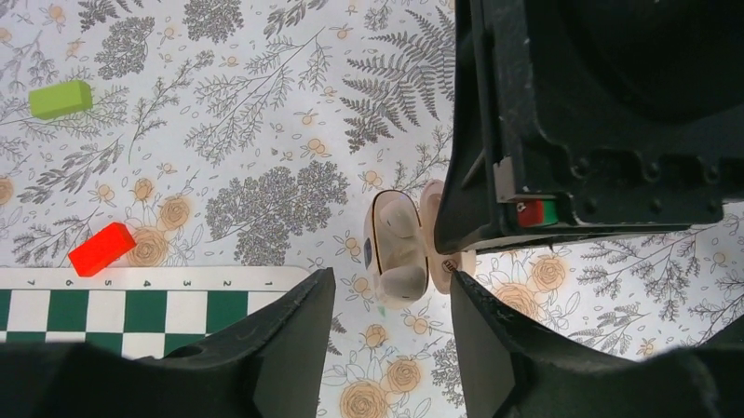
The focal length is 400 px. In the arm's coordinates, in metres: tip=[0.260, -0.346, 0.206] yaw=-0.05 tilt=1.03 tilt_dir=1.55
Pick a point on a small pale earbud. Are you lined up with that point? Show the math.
Small pale earbud: pixel (399, 218)
Spot straight below the gripper: (393, 279)
Offset right in the image ~ 0.002 m
Offset up in the image ~ 0.027 m
Image right, in the arm's axes = (cos(yaw), sin(yaw)) = (cos(-0.05), sin(-0.05)) = (0.999, -0.050)
Image up, in the arm's axes = (-sin(yaw), cos(yaw)) = (0.050, 0.999)
Move = offset right * image right + offset up * image up = 0.002 * (0.999, -0.050) + 0.027 * (0.050, 0.999) = (0.003, 0.027) m
New position = tip + move = (0.260, -0.346) + (0.003, 0.027) = (0.263, -0.319) m
Length of the move = sqrt(0.003**2 + 0.027**2) = 0.027 m
Lined up (within 0.02 m)? 0.027 >= 0.02, so no
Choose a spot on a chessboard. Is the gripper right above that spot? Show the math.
Chessboard: pixel (138, 311)
Spot straight below the gripper: (393, 279)
Offset right in the image ~ -0.236 m
Offset up in the image ~ -0.023 m
Image right, in the arm's axes = (cos(yaw), sin(yaw)) = (cos(-0.05), sin(-0.05)) = (0.999, -0.050)
Image up, in the arm's axes = (-sin(yaw), cos(yaw)) = (0.050, 0.999)
Move = offset right * image right + offset up * image up = -0.236 * (0.999, -0.050) + (-0.023) * (0.050, 0.999) = (-0.237, -0.011) m
New position = tip + move = (0.260, -0.346) + (-0.237, -0.011) = (0.023, -0.357) m
Length of the move = sqrt((-0.237)**2 + (-0.011)**2) = 0.237 m
Lined up (within 0.02 m)? 0.237 >= 0.02, so no
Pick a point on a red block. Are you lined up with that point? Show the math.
Red block: pixel (111, 242)
Spot straight below the gripper: (393, 279)
Offset right in the image ~ -0.257 m
Offset up in the image ~ 0.036 m
Image right, in the arm's axes = (cos(yaw), sin(yaw)) = (cos(-0.05), sin(-0.05)) = (0.999, -0.050)
Image up, in the arm's axes = (-sin(yaw), cos(yaw)) = (0.050, 0.999)
Move = offset right * image right + offset up * image up = -0.257 * (0.999, -0.050) + 0.036 * (0.050, 0.999) = (-0.255, 0.049) m
New position = tip + move = (0.260, -0.346) + (-0.255, 0.049) = (0.005, -0.297) m
Length of the move = sqrt((-0.255)**2 + 0.049**2) = 0.260 m
Lined up (within 0.02 m)? 0.260 >= 0.02, so no
